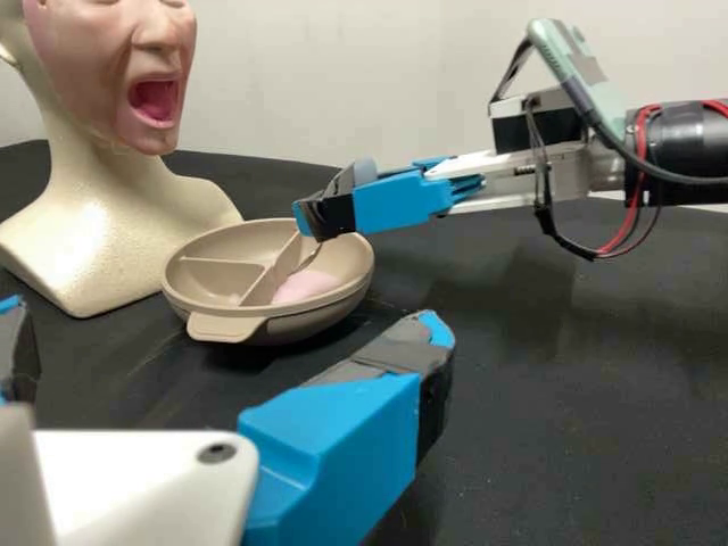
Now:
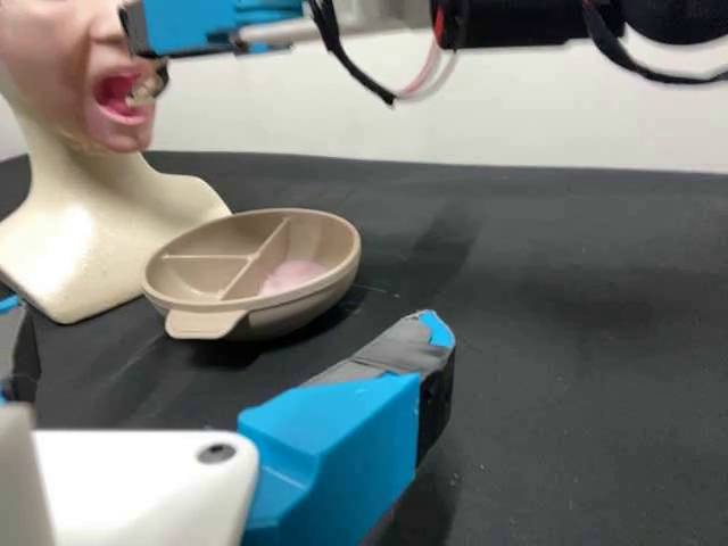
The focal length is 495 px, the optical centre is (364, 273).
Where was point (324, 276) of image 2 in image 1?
[339, 289]
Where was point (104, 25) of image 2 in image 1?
[145, 32]
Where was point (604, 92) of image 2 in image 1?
hidden
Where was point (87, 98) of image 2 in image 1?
[121, 100]
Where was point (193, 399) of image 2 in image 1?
[208, 401]
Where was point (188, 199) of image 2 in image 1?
[203, 203]
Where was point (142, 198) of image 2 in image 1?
[160, 199]
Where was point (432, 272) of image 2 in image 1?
[441, 290]
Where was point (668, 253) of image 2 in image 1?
[667, 286]
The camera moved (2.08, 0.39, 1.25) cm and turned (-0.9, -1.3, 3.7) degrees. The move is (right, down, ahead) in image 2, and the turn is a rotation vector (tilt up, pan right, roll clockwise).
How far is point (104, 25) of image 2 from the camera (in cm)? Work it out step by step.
In image 1: (145, 32)
Lens distortion: small
Without the rotation = (145, 32) rotated by (0.9, 1.3, -3.7) degrees = (141, 39)
Parallax in x = 141 - 104 = 37 px
Pixels from centre = 141 - 364 = -223 px
Depth = (focal length * move right - pixels from centre * move ahead) / parallax = (495 * 2.08 - (-223) * 1.25) / 37 = (1029.6 - (-278.75)) / 37 = 1308.35 / 37 = 35.4 cm
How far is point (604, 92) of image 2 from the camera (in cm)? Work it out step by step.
In image 1: hidden, so can't triangulate
Depth ≈ 60.6 cm
